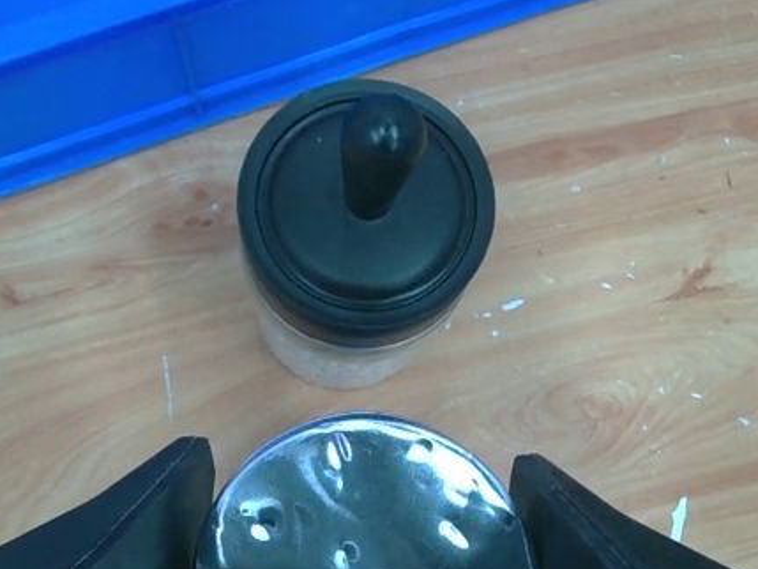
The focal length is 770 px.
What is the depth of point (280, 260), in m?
0.17
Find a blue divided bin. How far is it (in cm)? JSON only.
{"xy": [52, 52], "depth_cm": 20.4}
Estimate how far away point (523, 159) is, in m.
0.30
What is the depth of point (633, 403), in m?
0.29
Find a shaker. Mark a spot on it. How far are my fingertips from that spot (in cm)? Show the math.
Where the fingertips would meet: pixel (361, 469), depth ≈ 14.9 cm
Shaker: pixel (364, 181), depth ≈ 15.5 cm
Ahead = object depth - fingertip depth = 15.5 - 14.9 = 0.6 cm
Right of the fingertips ≈ 0.1 cm
Down from the fingertips ≈ -5.8 cm
Distance = sqrt(ahead^2 + right^2 + down^2) = sqrt(0.6^2 + 0.1^2 + (-5.8)^2) = 5.8 cm
